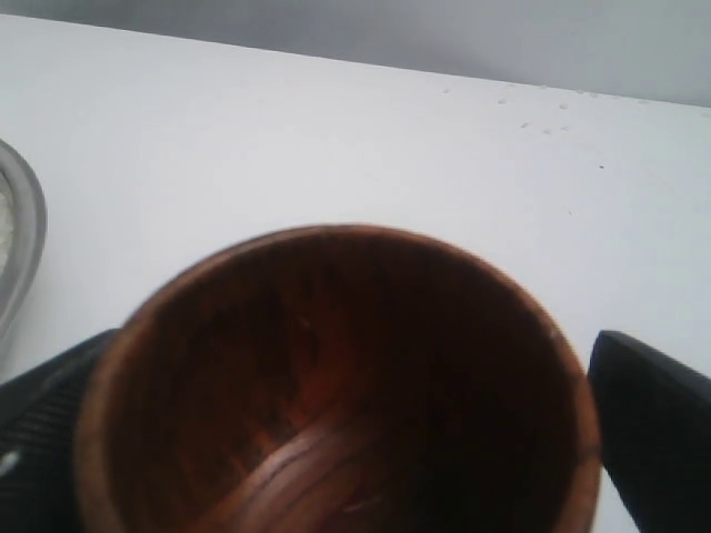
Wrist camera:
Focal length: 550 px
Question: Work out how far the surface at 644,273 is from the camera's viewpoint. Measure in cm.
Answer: 20.9

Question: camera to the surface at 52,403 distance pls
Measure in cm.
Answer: 7.5

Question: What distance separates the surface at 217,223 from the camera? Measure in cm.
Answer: 22.6

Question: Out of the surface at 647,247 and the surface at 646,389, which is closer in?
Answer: surface at 646,389

